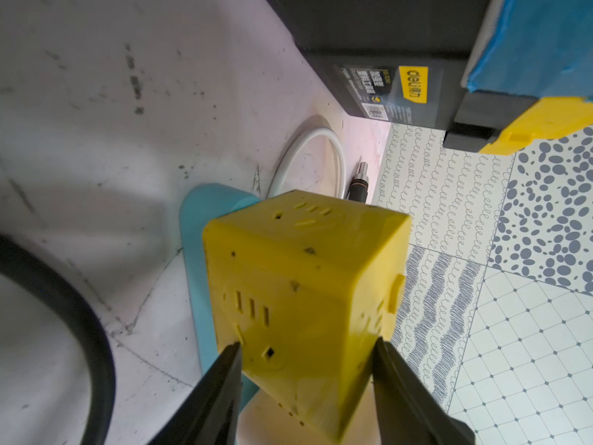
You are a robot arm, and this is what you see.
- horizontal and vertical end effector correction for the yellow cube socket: Left 0 cm / up 5 cm
